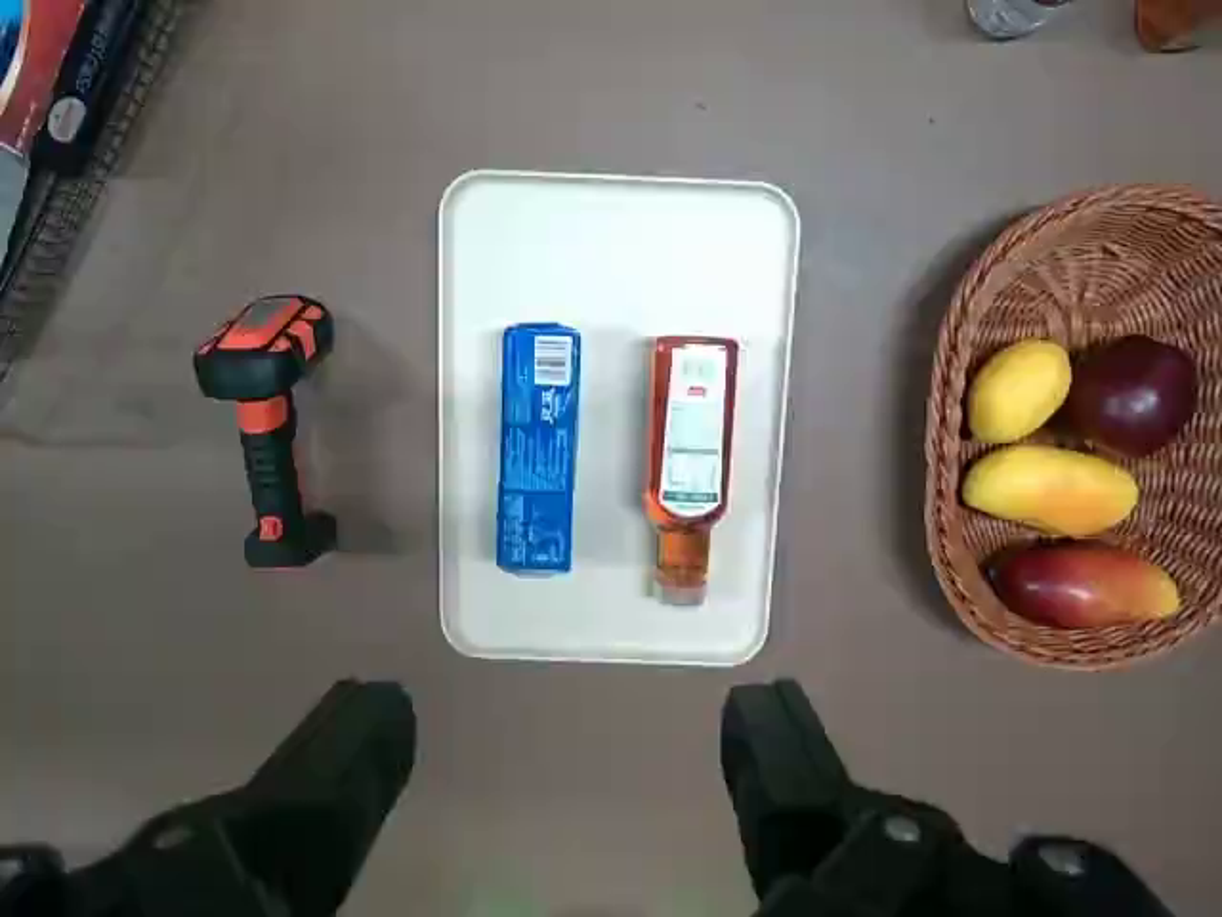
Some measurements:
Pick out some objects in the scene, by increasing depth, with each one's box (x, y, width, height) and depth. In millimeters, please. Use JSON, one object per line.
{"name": "orange black power drill", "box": [195, 296, 141, 271], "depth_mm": 478}
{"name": "dark purple fruit", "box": [1064, 336, 133, 121], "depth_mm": 507}
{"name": "brown bottle", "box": [643, 336, 96, 268], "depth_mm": 507}
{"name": "blue box", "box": [496, 323, 84, 252], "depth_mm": 509}
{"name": "yellow mango", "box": [968, 340, 103, 103], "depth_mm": 519}
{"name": "yellow mango", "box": [962, 445, 176, 92], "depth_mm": 529}
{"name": "brown wicker basket", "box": [926, 185, 296, 484], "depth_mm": 540}
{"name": "black wire basket", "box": [0, 0, 185, 384], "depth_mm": 543}
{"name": "white tray", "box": [437, 172, 363, 493], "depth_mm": 551}

